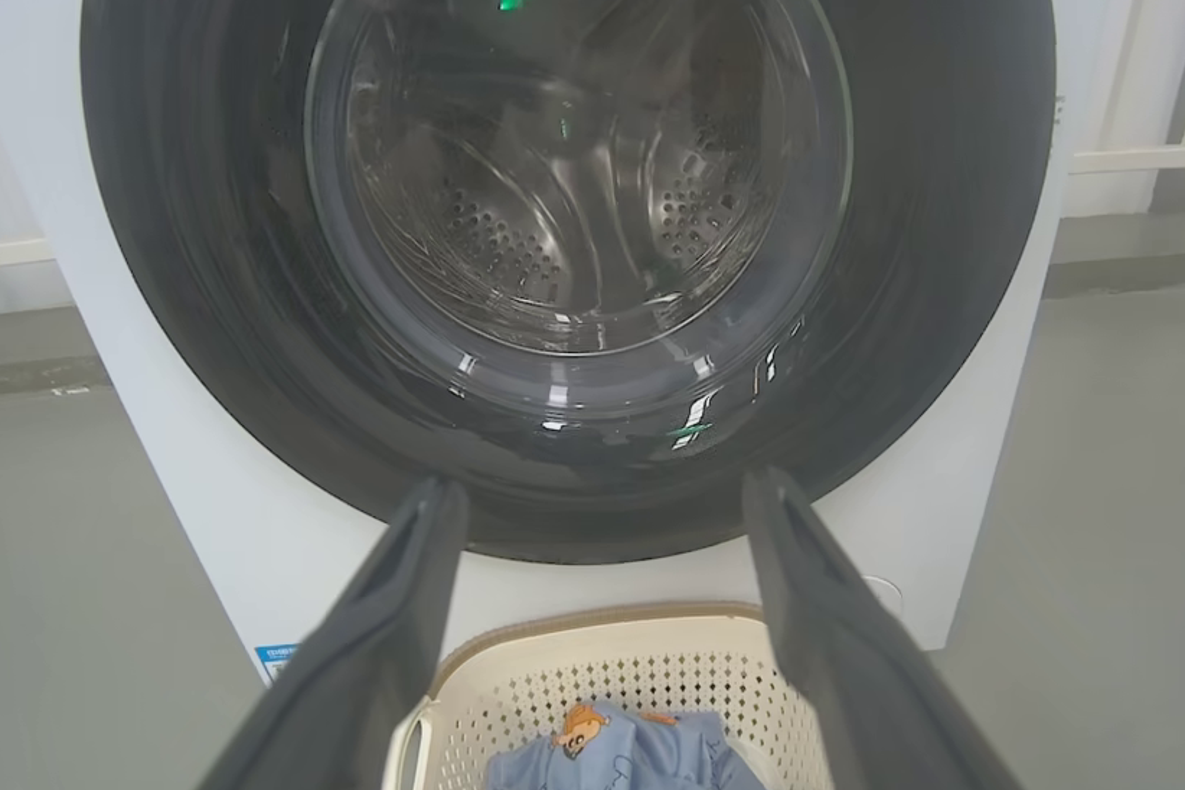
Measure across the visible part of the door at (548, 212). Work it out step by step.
Actual size ≈ 46.2 cm
Edges: (108, 212), (1030, 212)
Size in the image = 1030 − 108 = 922 px
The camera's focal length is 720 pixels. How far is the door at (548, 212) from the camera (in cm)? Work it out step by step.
Depth = focal length × actual size / size in the image = 720 × 46.2 / 922 = 36.1 cm
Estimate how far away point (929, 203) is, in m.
0.383
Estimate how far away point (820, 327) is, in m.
0.432
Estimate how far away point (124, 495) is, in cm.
87.8
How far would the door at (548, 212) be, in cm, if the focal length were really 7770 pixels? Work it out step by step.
Depth = focal length × actual size / size in the image = 7770 × 46.2 / 922 = 389.3 cm
